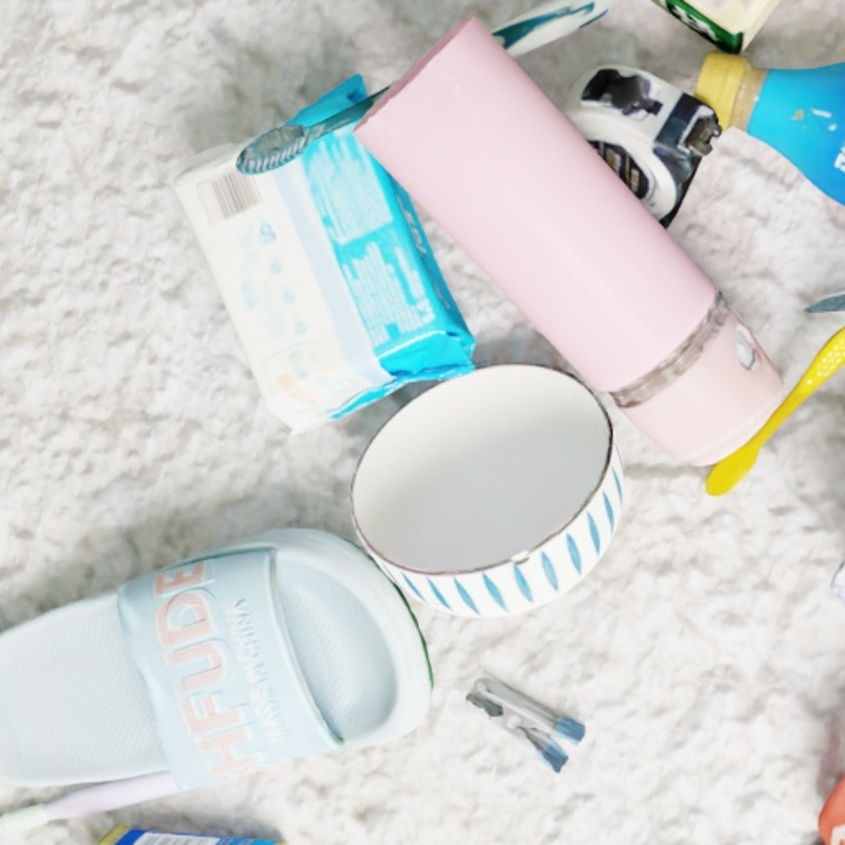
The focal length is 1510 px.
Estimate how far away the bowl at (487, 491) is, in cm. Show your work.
Edge pixels: (350, 493), (625, 493)
True size across the view ≈ 11.8 cm
Size in the image = 625 − 350 = 275 px
Distance = focal length × true size / size in the image = 1510 × 11.8 / 275 = 64.8 cm
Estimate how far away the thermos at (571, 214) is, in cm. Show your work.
Edge pixels: (409, 69), (747, 440)
True size across the view ≈ 20.4 cm
Size in the image = √((747 − 409)² + (440 − 69)²) = 502 px
Distance = focal length × true size / size in the image = 1510 × 20.4 / 502 = 61.4 cm
